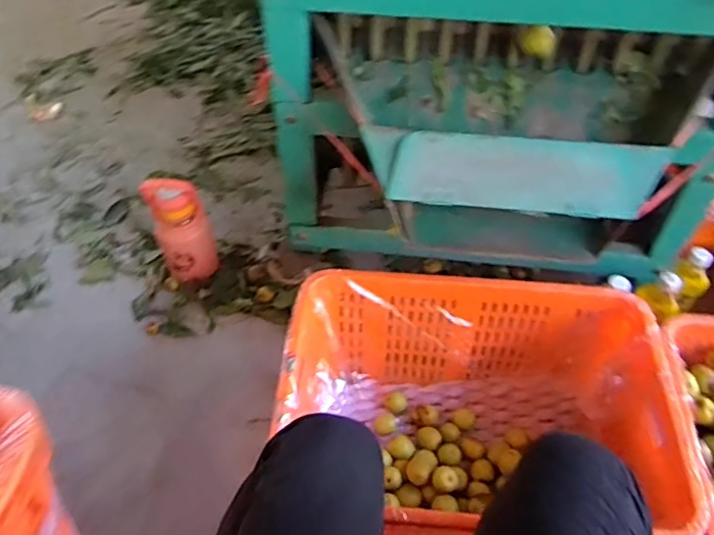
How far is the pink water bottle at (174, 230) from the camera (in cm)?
118.9
